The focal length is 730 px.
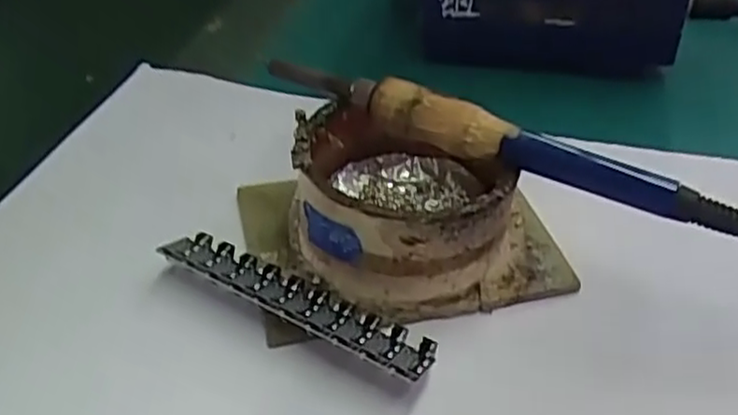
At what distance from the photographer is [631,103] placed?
1.388 feet

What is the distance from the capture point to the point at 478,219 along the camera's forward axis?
0.252 meters

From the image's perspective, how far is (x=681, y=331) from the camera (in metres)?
0.278

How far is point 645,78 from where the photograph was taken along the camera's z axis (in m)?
0.410

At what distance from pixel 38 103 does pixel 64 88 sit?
1.5cm

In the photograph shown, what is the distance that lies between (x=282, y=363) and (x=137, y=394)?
5.2cm

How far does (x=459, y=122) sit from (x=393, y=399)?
10.0 cm

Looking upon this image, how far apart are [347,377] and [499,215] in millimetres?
78

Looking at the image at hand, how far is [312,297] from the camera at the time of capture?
0.264 m

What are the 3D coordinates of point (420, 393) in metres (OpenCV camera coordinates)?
(0.018, 0.063, 0.247)

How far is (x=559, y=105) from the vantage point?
0.432 m

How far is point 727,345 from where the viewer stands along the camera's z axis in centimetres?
27.3

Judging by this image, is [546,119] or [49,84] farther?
[546,119]

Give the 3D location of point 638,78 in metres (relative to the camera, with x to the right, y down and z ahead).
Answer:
(0.152, -0.073, 0.410)

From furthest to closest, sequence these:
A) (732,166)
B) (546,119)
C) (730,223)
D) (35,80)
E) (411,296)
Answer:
(546,119), (35,80), (732,166), (411,296), (730,223)

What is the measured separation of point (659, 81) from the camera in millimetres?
410

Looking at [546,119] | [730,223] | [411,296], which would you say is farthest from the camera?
[546,119]

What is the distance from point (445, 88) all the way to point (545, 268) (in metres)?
0.181

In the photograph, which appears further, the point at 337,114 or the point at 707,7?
the point at 707,7

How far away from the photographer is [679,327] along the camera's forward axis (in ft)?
0.917

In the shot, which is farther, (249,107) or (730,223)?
(249,107)

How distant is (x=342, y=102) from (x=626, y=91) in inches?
7.95

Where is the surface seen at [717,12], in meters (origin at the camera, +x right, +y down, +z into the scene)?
(0.189, -0.106, 0.395)
